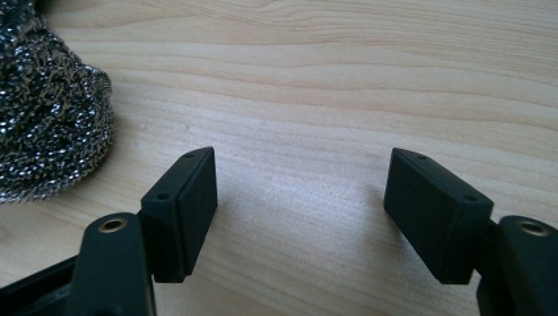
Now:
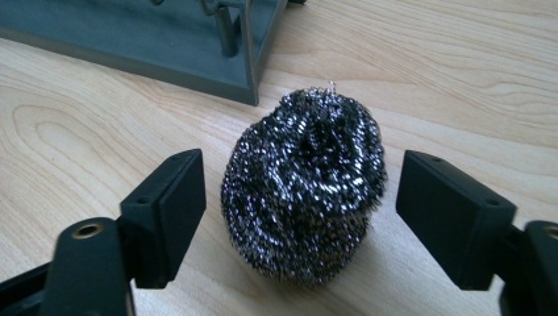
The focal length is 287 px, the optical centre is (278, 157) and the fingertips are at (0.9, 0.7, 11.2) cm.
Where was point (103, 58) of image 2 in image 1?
out of view
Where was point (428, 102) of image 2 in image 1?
[206, 28]
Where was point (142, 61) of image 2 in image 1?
out of view
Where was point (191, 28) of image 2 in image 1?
out of view
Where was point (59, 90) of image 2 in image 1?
out of view
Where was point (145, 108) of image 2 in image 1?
out of view
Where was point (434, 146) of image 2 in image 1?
[207, 63]
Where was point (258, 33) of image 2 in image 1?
out of view
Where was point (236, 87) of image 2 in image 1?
out of view
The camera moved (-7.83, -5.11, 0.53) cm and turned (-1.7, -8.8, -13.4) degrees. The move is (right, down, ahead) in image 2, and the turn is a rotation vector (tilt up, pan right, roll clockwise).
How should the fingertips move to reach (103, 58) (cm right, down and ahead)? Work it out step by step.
Same point in image 1: out of view, so can't triangulate
Estimated depth ≈ 17.0 cm
Right of the camera = (x − centre x) × depth / focal length = (103 − 278) × 17.0 / 287 = -10.4 cm
Down from the camera = (y − centre y) × depth / focal length = (58 − 157) × 17.0 / 287 = -5.9 cm
From the fingertips = (right, down, depth) − fingertips = (-10.4, -5.9, 17.0) − (0.9, 0.7, 11.2) = (-11.3, -6.6, 5.8) cm
Between the fingers? no
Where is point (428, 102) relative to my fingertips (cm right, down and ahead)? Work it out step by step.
Same point in image 1: (206, 28)
Lens distortion: small
With the camera's turn undone = (206, 28) rotated by (1.7, 8.8, 13.4) degrees = (283, 12)
Disparity in x = 283 − 428 = -145 px
Pixels from centre = 283 − 278 = 5 px
Depth = (focal length × move right − pixels from centre × move ahead) / disparity = (287 × (-7.83) − 5 × 0.53) / (-145) = (-2247.21 − 2.65) / (-145) = -2249.86 / (-145) = 15.5 cm
Right of the camera = (x − centre x) × depth / focal length = (428 − 278) × 15.5 / 287 = 8.1 cm
Down from the camera = (y − centre y) × depth / focal length = (102 − 157) × 15.5 / 287 = -3.0 cm
From the fingertips = (right, down, depth) − fingertips = (8.1, -3.0, 15.5) − (0.9, 0.7, 11.2) = (7.2, -3.7, 4.3) cm
Between the fingers? no
